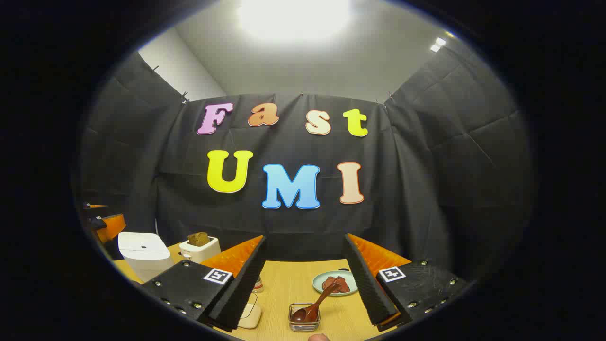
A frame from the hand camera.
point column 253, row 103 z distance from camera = 106cm
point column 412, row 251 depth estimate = 58cm
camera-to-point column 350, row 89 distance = 221cm
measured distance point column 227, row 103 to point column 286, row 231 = 118cm
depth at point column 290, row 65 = 181cm
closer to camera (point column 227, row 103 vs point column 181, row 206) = point column 181, row 206
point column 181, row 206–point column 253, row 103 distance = 106cm
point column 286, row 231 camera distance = 87cm
